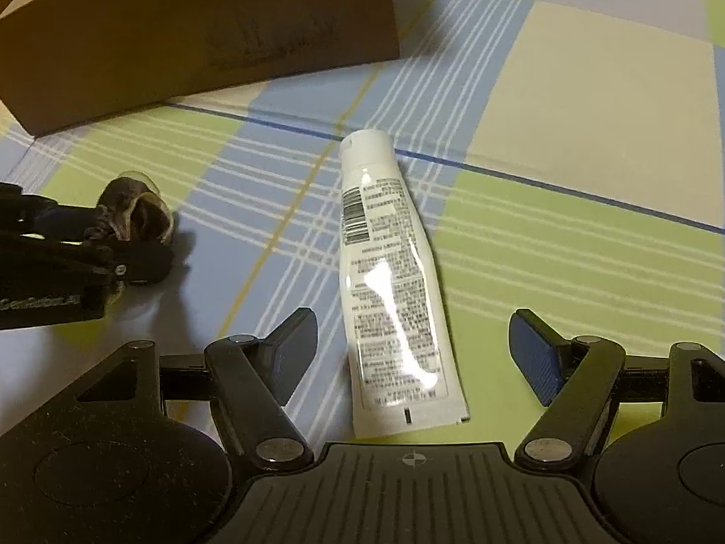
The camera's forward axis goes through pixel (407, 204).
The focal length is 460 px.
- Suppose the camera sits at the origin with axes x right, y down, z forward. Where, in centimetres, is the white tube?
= (-0.9, 2.9, 19.4)
